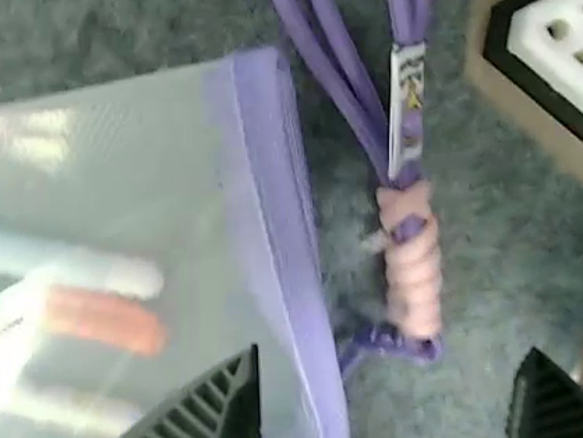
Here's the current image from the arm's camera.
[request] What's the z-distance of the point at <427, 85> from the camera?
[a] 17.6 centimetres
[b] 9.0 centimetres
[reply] a
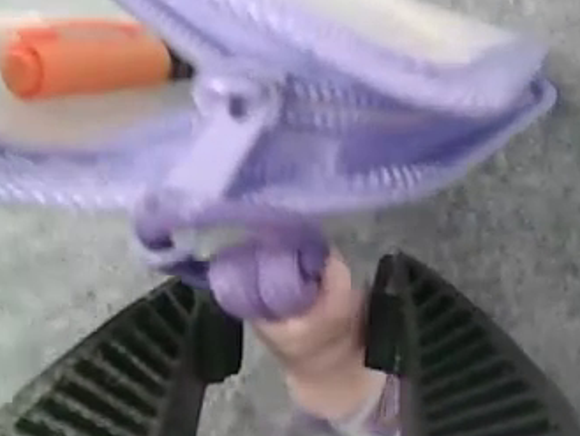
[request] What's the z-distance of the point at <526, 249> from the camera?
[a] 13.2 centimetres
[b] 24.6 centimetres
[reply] b
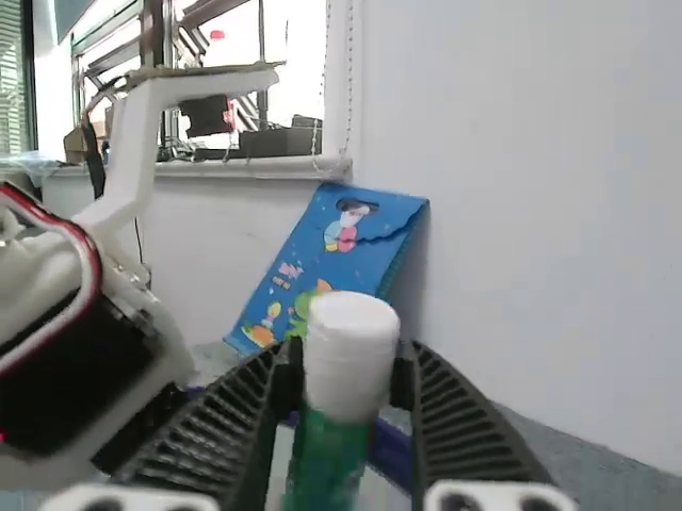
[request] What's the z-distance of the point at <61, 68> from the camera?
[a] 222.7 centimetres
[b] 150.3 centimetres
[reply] a
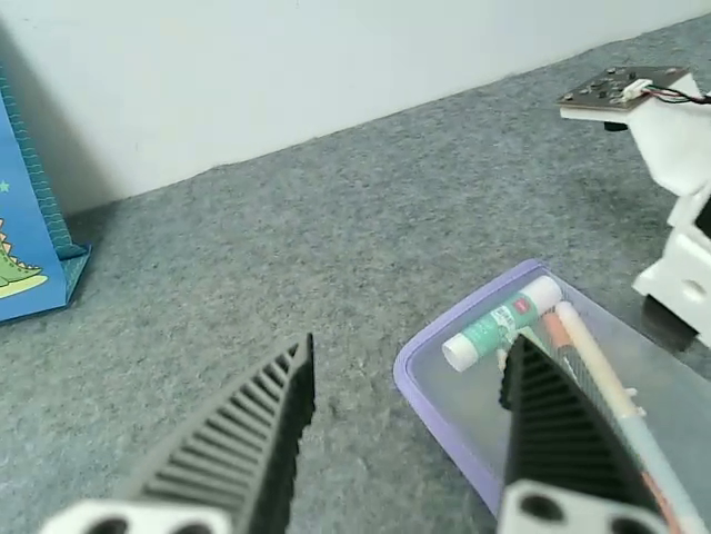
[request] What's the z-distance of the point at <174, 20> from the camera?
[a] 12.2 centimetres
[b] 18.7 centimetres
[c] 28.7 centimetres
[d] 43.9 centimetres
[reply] d
